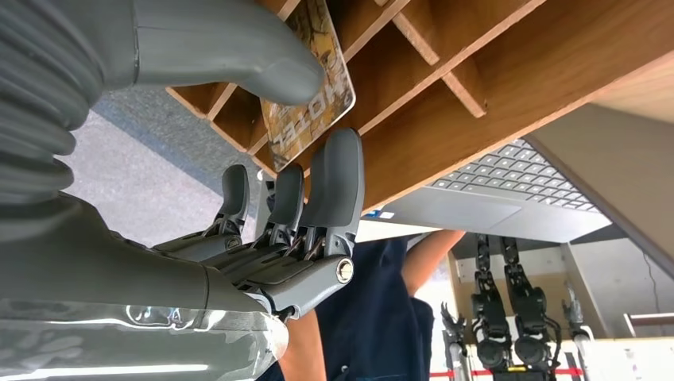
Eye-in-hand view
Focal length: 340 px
1. Tell me the distance between the camera and the spot at (492, 365). Round it.
about 1.6 m
